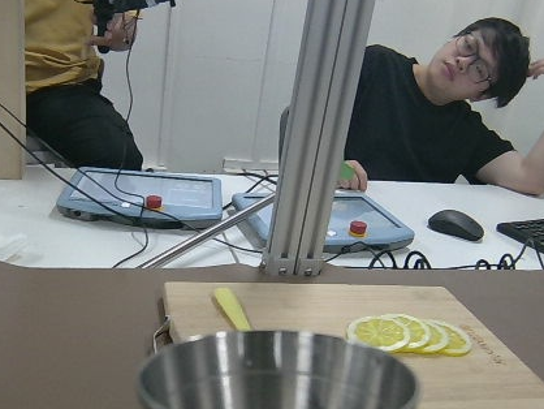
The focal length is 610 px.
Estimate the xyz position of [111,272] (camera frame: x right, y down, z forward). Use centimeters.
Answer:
(-17.9, 7.6, 65.8)

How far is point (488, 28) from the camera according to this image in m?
1.53

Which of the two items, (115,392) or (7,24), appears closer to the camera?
(115,392)

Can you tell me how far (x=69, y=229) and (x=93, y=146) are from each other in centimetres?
45.6

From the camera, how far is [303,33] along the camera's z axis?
62.8 centimetres

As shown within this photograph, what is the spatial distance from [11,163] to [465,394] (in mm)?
972

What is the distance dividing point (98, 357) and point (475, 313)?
16.85 inches

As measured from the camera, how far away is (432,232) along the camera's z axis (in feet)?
4.05

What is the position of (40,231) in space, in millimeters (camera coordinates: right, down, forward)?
(-383, 43, 976)

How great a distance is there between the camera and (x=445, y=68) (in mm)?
1579

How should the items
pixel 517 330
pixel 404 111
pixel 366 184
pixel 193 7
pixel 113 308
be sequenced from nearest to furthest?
1. pixel 113 308
2. pixel 517 330
3. pixel 366 184
4. pixel 404 111
5. pixel 193 7

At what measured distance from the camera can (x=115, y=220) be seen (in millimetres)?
1043

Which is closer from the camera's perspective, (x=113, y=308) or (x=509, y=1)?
(x=113, y=308)

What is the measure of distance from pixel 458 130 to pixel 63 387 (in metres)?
1.42

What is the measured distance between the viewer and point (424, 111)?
1648mm

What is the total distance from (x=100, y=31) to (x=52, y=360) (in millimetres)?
857

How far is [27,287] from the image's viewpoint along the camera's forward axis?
605 millimetres

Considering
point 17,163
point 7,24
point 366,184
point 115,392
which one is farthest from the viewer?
point 366,184

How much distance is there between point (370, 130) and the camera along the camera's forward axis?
1.65m

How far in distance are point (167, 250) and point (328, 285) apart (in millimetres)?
323

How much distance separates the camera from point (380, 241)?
1082 mm

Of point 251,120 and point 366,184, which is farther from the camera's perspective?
point 251,120

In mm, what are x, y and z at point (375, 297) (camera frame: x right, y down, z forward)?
(112, 101, 665)
